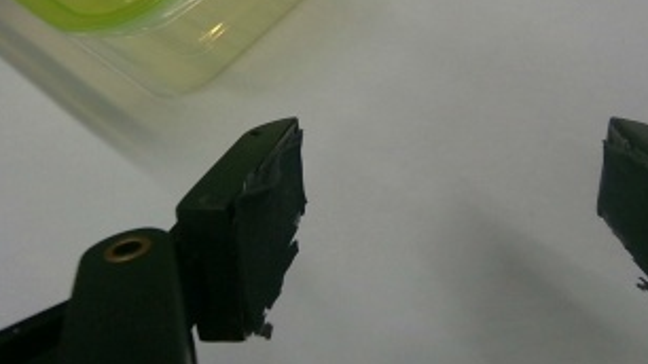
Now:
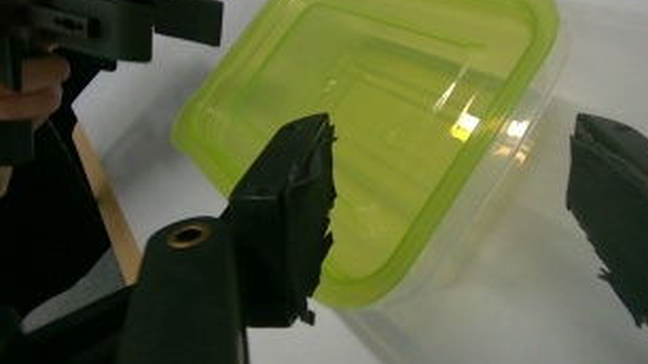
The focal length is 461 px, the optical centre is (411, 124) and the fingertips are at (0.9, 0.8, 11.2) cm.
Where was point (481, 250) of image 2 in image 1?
[234, 66]
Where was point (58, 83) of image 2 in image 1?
out of view
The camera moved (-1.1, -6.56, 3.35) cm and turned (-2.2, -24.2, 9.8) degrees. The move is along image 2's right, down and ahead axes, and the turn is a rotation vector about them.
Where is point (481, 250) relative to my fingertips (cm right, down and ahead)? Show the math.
Match in image 1: (234, 66)
Lens distortion: small
Corrected for the turn = (234, 66) rotated by (2.2, 24.2, -9.8) degrees = (427, 65)
Disparity in y = 65 - 250 = -185 px
Pixels from centre = 65 - 124 = -59 px
Depth = (focal length · move down - pixels from centre · move ahead) / disparity = (461 · (-6.56) - (-59) · 3.35) / (-185) = (-3024.16 - (-197.65)) / (-185) = -2826.51 / (-185) = 15.3 cm
Right of the camera = (x - centre x) · depth / focal length = (481 - 411) · 15.3 / 461 = 2.3 cm
Down from the camera = (y - centre y) · depth / focal length = (250 - 124) · 15.3 / 461 = 4.2 cm
From the fingertips = (right, down, depth) - fingertips = (2.3, 4.2, 15.3) - (0.9, 0.8, 11.2) = (1.4, 3.4, 4.1) cm
Between the fingers? no
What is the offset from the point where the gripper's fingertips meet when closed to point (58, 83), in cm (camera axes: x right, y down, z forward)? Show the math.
Match in image 1: out of view, so can't triangulate
Estimated depth ≈ 25.2 cm
Right of the camera ≈ -19.5 cm
Down from the camera ≈ -2.2 cm
From the fingertips = (right, down, depth) - fingertips = (-19.5, -2.2, 25.2) - (0.9, 0.8, 11.2) = (-20.4, -3.0, 14.0) cm
Between the fingers? no
